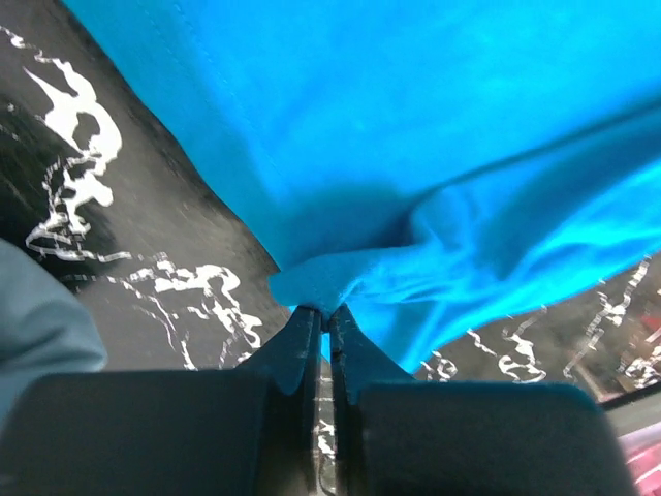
Distance from the spot at x=121, y=342 to the spot at x=93, y=33 (metres)? Digits only.

0.124

between the spot at x=93, y=33 and the spot at x=481, y=198 which is further from camera

spot at x=481, y=198

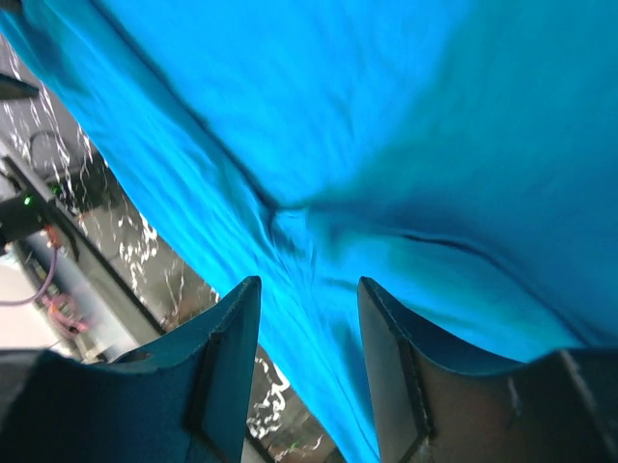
Distance from the spot at x=32, y=54 to the spot at x=455, y=270 (metres)? Digits only.

0.343

between the spot at x=88, y=359 and the spot at x=32, y=54 which is further from camera

spot at x=88, y=359

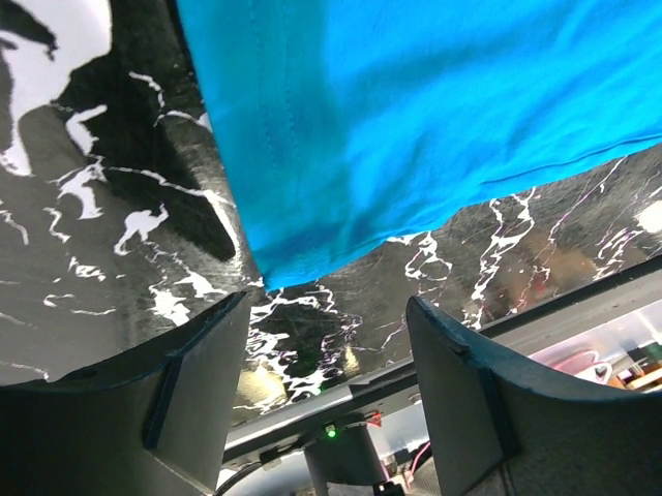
Distance from the spot at x=40, y=127 to the spot at x=396, y=129 (metres)? Digits only.

0.092

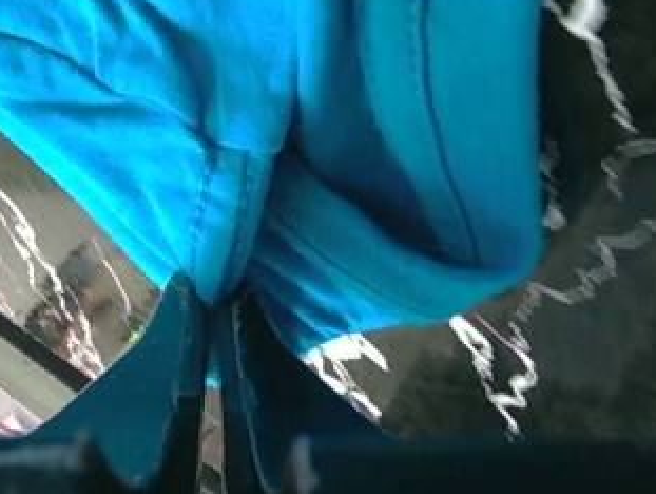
Distance from the spot at x=553, y=119 to the spot at x=258, y=214 (metres)? Digits only.

0.053

